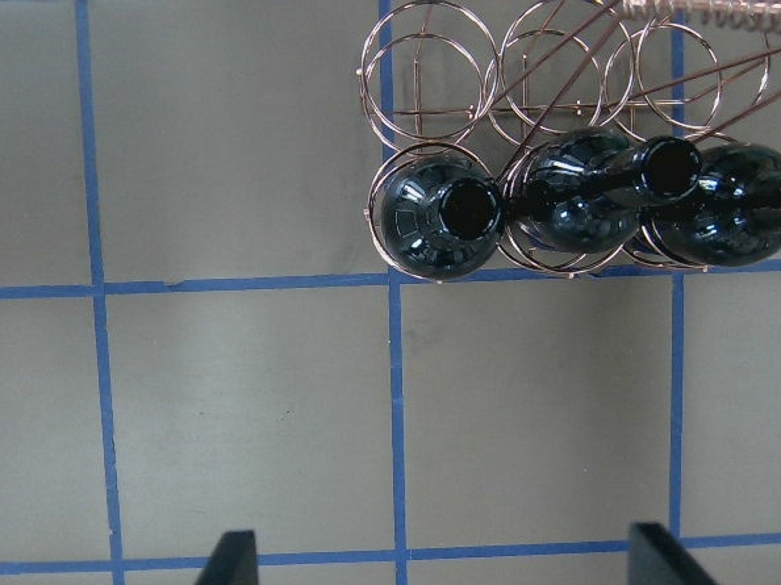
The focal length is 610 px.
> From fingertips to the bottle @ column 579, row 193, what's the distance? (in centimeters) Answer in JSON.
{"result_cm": 21.7}
